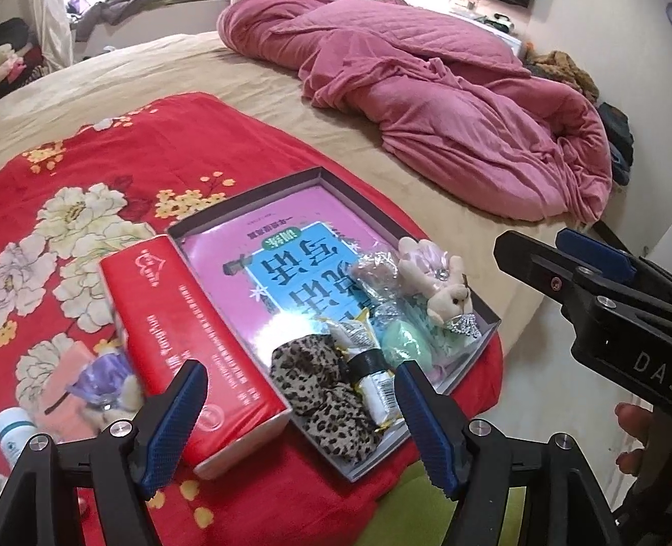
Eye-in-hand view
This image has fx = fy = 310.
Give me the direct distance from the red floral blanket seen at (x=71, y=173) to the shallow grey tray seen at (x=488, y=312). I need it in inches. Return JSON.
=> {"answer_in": 25.2}
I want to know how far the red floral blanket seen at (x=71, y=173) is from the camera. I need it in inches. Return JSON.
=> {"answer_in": 14.4}
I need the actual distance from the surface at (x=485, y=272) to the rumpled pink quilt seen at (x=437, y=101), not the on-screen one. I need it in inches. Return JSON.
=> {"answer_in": 11.3}
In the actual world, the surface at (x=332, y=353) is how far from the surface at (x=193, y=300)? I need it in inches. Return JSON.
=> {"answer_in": 4.7}
